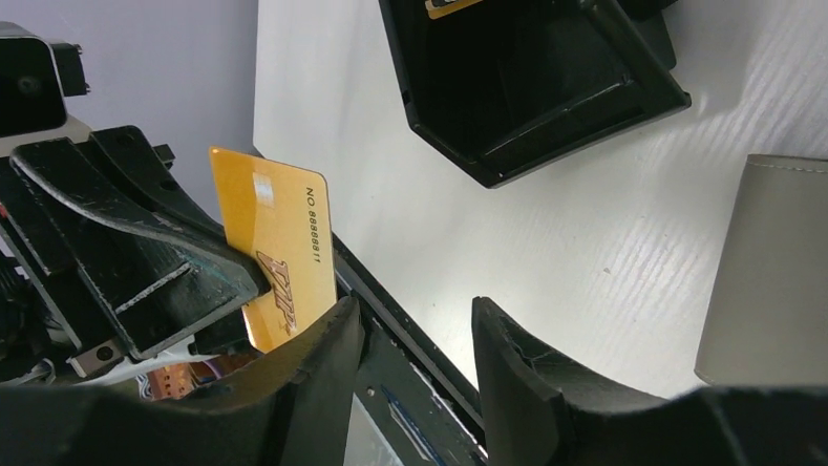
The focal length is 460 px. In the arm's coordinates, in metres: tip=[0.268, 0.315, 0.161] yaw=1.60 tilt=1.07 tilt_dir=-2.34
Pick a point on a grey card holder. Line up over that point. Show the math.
Grey card holder: at (783, 335)
Going straight down, the gripper lands at: (640, 248)
Gap right in the picture ≈ 0.069 m
Gap up in the picture ≈ -0.022 m
Picture right, in the arm's axes = (cos(yaw), sin(yaw)) = (cos(1.60), sin(1.60)) = (-0.029, 1.000)
Picture up, in the arm's axes = (-sin(yaw), cos(yaw)) = (-1.000, -0.029)
Move = gap right × picture right + gap up × picture up = 0.069 × (-0.029, 1.000) + (-0.022) × (-1.000, -0.029) = (0.020, 0.070) m
Target = tip + move = (0.268, 0.315) + (0.020, 0.070) = (0.288, 0.385) m
Distance to move = √(0.020² + 0.070²) = 0.073 m
Lined up to begin with (within 0.02 m)? 0.073 ≥ 0.02, so no
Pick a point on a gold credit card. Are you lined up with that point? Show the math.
Gold credit card: at (271, 193)
Going straight down, the gripper lands at: (640, 248)
Gap right in the picture ≈ -0.026 m
Gap up in the picture ≈ 0.037 m
Picture right, in the arm's axes = (cos(yaw), sin(yaw)) = (cos(1.60), sin(1.60)) = (-0.029, 1.000)
Picture up, in the arm's axes = (-sin(yaw), cos(yaw)) = (-1.000, -0.029)
Move = gap right × picture right + gap up × picture up = -0.026 × (-0.029, 1.000) + 0.037 × (-1.000, -0.029) = (-0.036, -0.027) m
Target = tip + move = (0.268, 0.315) + (-0.036, -0.027) = (0.232, 0.288) m
Distance to move = √((-0.036)² + (-0.027)²) = 0.045 m
Lined up (within 0.02 m)? 0.045 ≥ 0.02, so no
